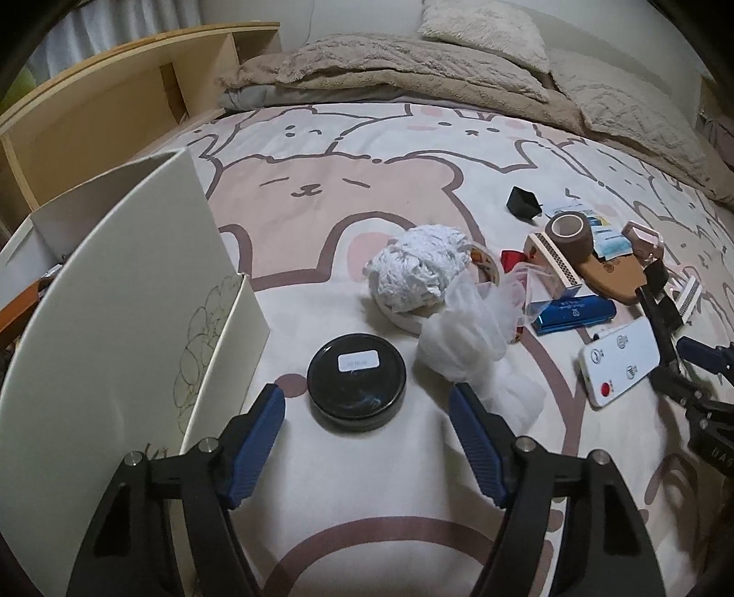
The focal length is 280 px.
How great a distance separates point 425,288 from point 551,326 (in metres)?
0.091

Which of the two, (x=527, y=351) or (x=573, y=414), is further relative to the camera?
(x=527, y=351)

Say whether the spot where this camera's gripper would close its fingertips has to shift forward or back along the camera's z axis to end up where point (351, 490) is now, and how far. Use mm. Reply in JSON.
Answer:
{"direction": "back", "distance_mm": 20}

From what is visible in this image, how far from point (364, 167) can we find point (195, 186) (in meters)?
0.262

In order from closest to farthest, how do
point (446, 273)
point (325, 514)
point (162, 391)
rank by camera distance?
point (162, 391) → point (325, 514) → point (446, 273)

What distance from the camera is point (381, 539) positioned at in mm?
94

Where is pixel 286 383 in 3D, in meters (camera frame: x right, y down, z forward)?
(-0.043, 0.037, 0.148)

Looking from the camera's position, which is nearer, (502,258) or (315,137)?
(502,258)

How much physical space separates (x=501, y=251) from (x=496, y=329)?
0.377 ft

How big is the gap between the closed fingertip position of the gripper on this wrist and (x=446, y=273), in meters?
0.074

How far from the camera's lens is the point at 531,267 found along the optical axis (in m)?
0.189

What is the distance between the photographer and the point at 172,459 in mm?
64

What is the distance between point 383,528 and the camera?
0.319 feet

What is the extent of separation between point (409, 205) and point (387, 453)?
0.215 meters

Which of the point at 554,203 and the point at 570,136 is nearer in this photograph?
the point at 554,203

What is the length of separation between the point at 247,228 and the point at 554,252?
0.861 feet

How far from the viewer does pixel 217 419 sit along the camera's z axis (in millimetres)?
111

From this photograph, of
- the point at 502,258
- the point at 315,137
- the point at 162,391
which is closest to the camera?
the point at 162,391

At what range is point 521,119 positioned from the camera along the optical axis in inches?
17.14

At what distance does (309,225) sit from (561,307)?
212 mm

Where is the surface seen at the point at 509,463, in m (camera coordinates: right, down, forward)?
(0.041, 0.042, 0.064)

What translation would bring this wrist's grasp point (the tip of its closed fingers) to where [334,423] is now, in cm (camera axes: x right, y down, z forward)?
(-1.4, 1.9, 0.2)

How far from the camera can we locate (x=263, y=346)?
16.1cm

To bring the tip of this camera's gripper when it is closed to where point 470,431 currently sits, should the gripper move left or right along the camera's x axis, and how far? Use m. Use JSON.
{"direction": "right", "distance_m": 0.038}

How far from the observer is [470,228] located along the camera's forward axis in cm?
22.5

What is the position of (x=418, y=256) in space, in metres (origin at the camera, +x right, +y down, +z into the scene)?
(0.028, -0.031, 0.144)

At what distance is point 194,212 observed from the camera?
86 millimetres
